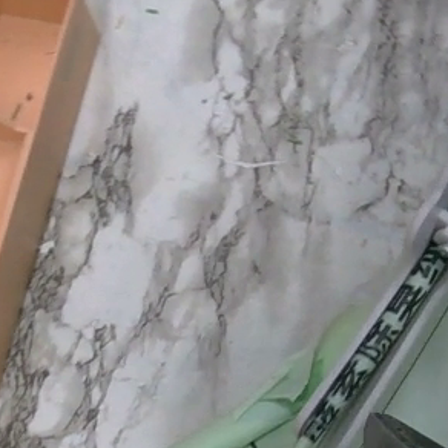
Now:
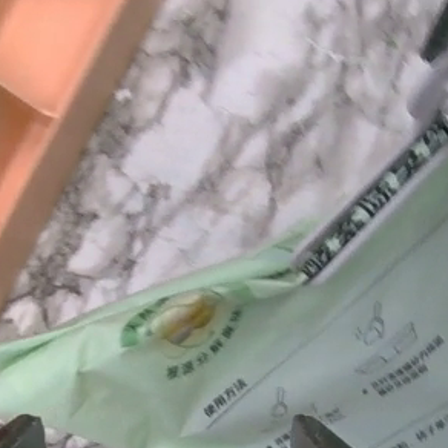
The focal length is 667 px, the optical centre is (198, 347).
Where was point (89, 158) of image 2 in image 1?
[27, 317]
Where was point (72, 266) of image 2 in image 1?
[33, 429]
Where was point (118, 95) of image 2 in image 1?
[43, 249]
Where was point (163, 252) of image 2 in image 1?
[123, 393]
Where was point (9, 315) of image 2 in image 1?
out of view
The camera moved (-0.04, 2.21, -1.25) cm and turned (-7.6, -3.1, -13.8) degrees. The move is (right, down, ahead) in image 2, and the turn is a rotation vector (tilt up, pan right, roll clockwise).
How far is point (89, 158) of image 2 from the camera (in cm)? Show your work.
In image 1: (27, 317)
Lens distortion: small
Corrected for the turn = (27, 317) rotated by (7.6, 3.1, 13.8) degrees = (85, 193)
Shift in y = 193 - 158 = 35 px
Pixels from centre = 193 - 347 = -154 px
Depth = (focal length * move down - pixels from centre * move ahead) / shift = (667 * 2.21 - (-154) * (-1.25)) / 35 = (1474.07 - 192.5) / 35 = 1281.57 / 35 = 36.6 cm
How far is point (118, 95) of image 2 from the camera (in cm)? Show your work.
In image 1: (43, 249)
Lens distortion: small
Corrected for the turn = (43, 249) rotated by (7.6, 3.1, 13.8) degrees = (115, 128)
Shift in y = 128 - 95 = 33 px
Pixels from centre = 128 - 347 = -219 px
Depth = (focal length * move down - pixels from centre * move ahead) / shift = (667 * 2.21 - (-219) * (-1.25)) / 33 = (1474.07 - 273.75) / 33 = 1200.32 / 33 = 36.4 cm
